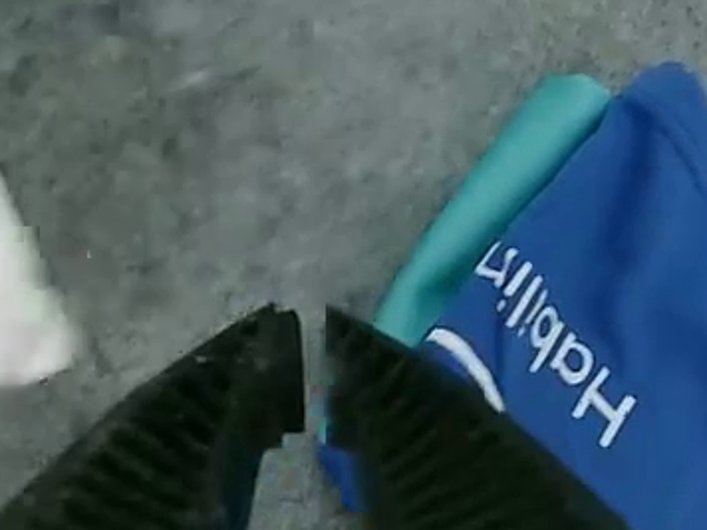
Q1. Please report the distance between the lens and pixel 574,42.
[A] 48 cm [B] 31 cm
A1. B

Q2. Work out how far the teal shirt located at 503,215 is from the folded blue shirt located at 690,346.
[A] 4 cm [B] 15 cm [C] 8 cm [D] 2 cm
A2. C

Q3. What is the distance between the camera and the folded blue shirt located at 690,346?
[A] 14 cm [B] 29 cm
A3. B

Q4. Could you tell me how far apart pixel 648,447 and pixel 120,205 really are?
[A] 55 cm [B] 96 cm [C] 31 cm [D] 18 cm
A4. D

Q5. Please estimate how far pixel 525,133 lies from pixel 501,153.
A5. 1 cm

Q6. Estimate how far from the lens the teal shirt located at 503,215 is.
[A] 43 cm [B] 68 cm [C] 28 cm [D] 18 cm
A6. C

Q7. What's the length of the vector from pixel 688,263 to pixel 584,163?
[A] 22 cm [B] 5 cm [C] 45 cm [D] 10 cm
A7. B

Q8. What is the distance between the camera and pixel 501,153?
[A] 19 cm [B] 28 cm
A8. B

